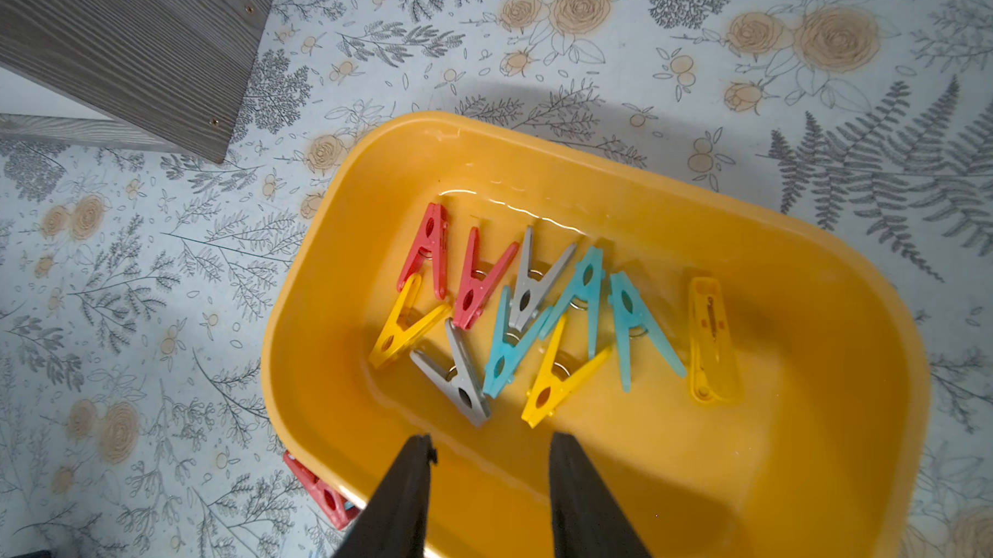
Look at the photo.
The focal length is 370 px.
Prompt: The red clothespin at (474,290) — how far ahead of the fingertips along the approach axis?
[a] 7 centimetres [b] 12 centimetres
Response: [b] 12 centimetres

Prompt: What two moves in the plane perpendicular to the gripper's axis would put the TCP in line with the centre-frame yellow-orange plastic tub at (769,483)?
[a] right 12 centimetres; down 7 centimetres [b] left 12 centimetres; up 7 centimetres [c] left 12 centimetres; down 7 centimetres [d] right 12 centimetres; up 7 centimetres
Response: [a] right 12 centimetres; down 7 centimetres

Prompt: How much approach distance remains between the fingertips and the centre-frame yellow-orange plastic tub?
[a] 2 centimetres [b] 8 centimetres [c] 4 centimetres
Response: [c] 4 centimetres

Prompt: need to line the fingers up with the yellow clothespin at (554,387), which way, left or right?
[a] left [b] right
Response: [b] right

Prompt: Along the gripper's forward direction, how far do the fingertips have left to the yellow clothespin at (554,387)?
[a] 4 centimetres [b] 8 centimetres
Response: [b] 8 centimetres

Prompt: What's the horizontal offset of the red clothespin at (474,290) from the tool tip in this view? No need to be exact.
Response: left 1 centimetre

